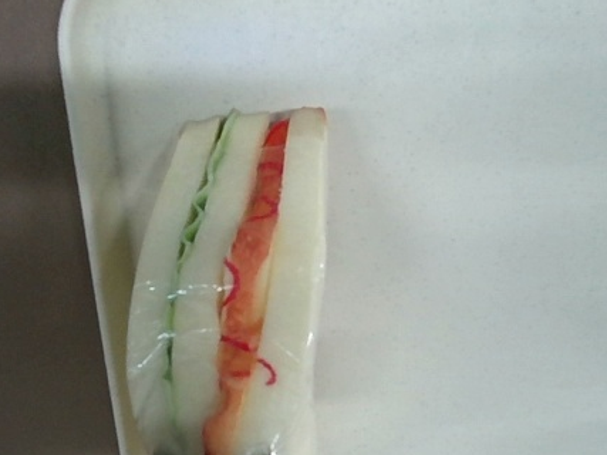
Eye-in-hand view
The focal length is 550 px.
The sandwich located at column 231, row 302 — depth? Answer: 13 centimeters.
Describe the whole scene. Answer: A sandwich in clear wrapping lies on a pale, lightly speckled tray. Its pale bread layers hold a green, ruffled filling and a red-orange filling. A dark brownish-grey area is visible beyond the tray's left edge.
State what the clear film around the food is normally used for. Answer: It is normally used to wrap food and keep it fresh.
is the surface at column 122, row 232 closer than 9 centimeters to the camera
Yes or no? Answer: No.
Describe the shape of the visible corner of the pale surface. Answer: Rounded
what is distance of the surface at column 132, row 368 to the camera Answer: 13 centimeters.
